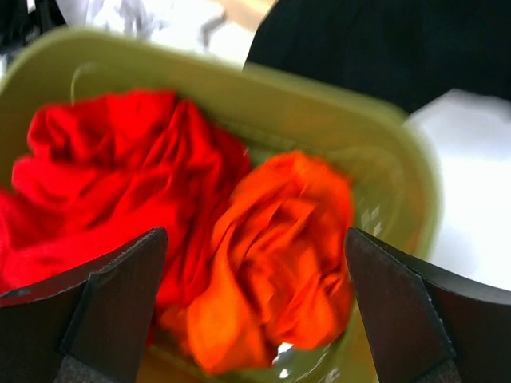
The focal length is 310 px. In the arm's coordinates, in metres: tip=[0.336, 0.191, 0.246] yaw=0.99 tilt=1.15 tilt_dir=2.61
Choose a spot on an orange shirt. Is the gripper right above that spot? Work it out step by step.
Orange shirt: pixel (279, 239)
Where the gripper would land: (274, 257)
Gap right in the picture ~ 0.005 m
Gap up in the picture ~ 0.015 m
Picture right, in the arm's axes = (cos(yaw), sin(yaw)) = (cos(0.99), sin(0.99)) = (0.549, 0.836)
Picture up, in the arm's axes = (-sin(yaw), cos(yaw)) = (-0.836, 0.549)
Move = gap right * picture right + gap up * picture up = 0.005 * (0.549, 0.836) + 0.015 * (-0.836, 0.549) = (-0.010, 0.012) m
Goal = tip + move = (0.336, 0.191) + (-0.010, 0.012) = (0.326, 0.203) m
Distance to move = sqrt((-0.010)**2 + 0.012**2) = 0.016 m
Lined up (within 0.02 m)? 0.016 < 0.02, so yes
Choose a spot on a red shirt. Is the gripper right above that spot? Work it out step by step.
Red shirt: pixel (120, 168)
Where the gripper would land: (274, 257)
Gap right in the picture ~ -0.132 m
Gap up in the picture ~ 0.076 m
Picture right, in the arm's axes = (cos(yaw), sin(yaw)) = (cos(0.99), sin(0.99)) = (0.549, 0.836)
Picture up, in the arm's axes = (-sin(yaw), cos(yaw)) = (-0.836, 0.549)
Move = gap right * picture right + gap up * picture up = -0.132 * (0.549, 0.836) + 0.076 * (-0.836, 0.549) = (-0.136, -0.069) m
Goal = tip + move = (0.336, 0.191) + (-0.136, -0.069) = (0.200, 0.122) m
Distance to move = sqrt((-0.136)**2 + (-0.069)**2) = 0.153 m
Lined up (within 0.02 m)? 0.153 >= 0.02, so no
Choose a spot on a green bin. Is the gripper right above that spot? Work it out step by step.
Green bin: pixel (319, 96)
Where the gripper would land: (274, 257)
Gap right in the picture ~ 0.042 m
Gap up in the picture ~ 0.117 m
Picture right, in the arm's axes = (cos(yaw), sin(yaw)) = (cos(0.99), sin(0.99)) = (0.549, 0.836)
Picture up, in the arm's axes = (-sin(yaw), cos(yaw)) = (-0.836, 0.549)
Move = gap right * picture right + gap up * picture up = 0.042 * (0.549, 0.836) + 0.117 * (-0.836, 0.549) = (-0.075, 0.099) m
Goal = tip + move = (0.336, 0.191) + (-0.075, 0.099) = (0.261, 0.290) m
Distance to move = sqrt((-0.075)**2 + 0.099**2) = 0.124 m
Lined up (within 0.02 m)? 0.124 >= 0.02, so no
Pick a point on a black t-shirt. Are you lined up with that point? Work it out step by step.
Black t-shirt: pixel (383, 48)
Where the gripper would land: (274, 257)
Gap right in the picture ~ 0.116 m
Gap up in the picture ~ 0.209 m
Picture right, in the arm's axes = (cos(yaw), sin(yaw)) = (cos(0.99), sin(0.99)) = (0.549, 0.836)
Picture up, in the arm's axes = (-sin(yaw), cos(yaw)) = (-0.836, 0.549)
Move = gap right * picture right + gap up * picture up = 0.116 * (0.549, 0.836) + 0.209 * (-0.836, 0.549) = (-0.111, 0.212) m
Goal = tip + move = (0.336, 0.191) + (-0.111, 0.212) = (0.225, 0.403) m
Distance to move = sqrt((-0.111)**2 + 0.212**2) = 0.239 m
Lined up (within 0.02 m)? 0.239 >= 0.02, so no
